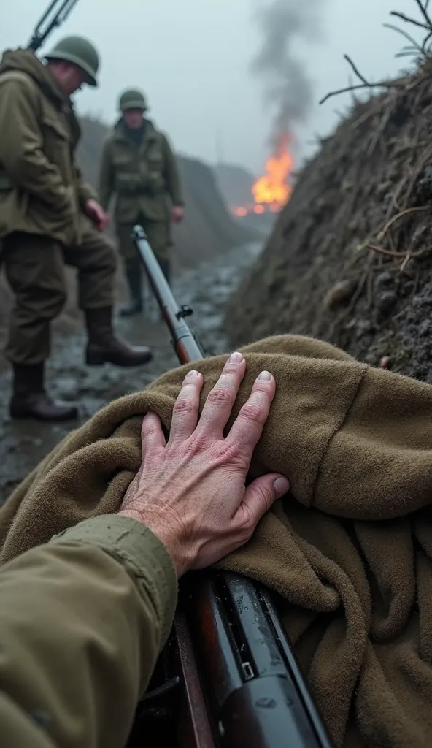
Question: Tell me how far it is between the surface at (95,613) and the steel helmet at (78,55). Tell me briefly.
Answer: Approximately 2.72 m.

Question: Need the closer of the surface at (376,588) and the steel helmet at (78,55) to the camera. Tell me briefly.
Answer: The surface at (376,588) is the nearer one.

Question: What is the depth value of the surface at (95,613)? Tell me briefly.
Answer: 1.36 m or so.

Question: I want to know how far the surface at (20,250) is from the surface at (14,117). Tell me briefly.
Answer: About 0.56 m apart.

